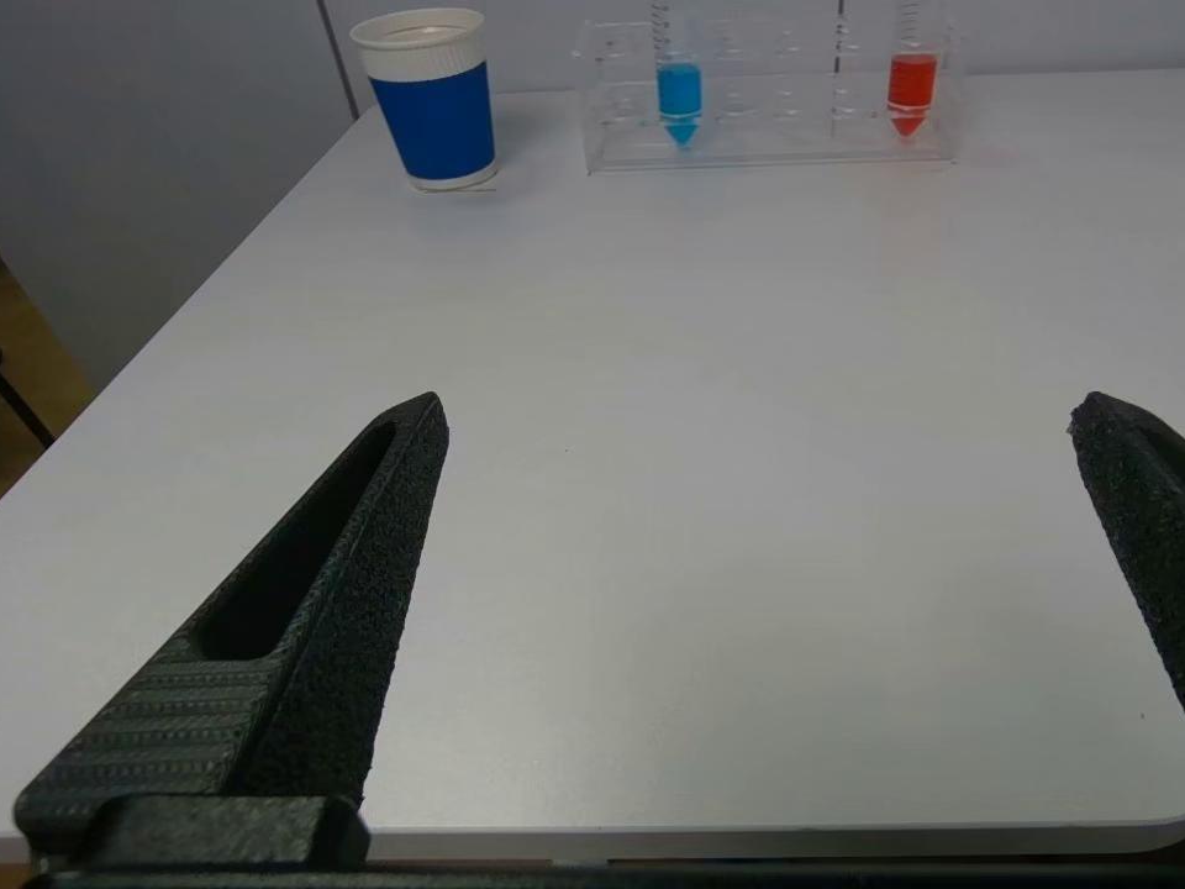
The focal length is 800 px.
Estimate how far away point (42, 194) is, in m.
0.774
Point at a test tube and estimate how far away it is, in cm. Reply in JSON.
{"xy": [679, 78], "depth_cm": 50.4}
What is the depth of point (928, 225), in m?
0.458
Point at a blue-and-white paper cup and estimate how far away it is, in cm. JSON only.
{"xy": [421, 45], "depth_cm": 45.4}
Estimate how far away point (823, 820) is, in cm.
20.8
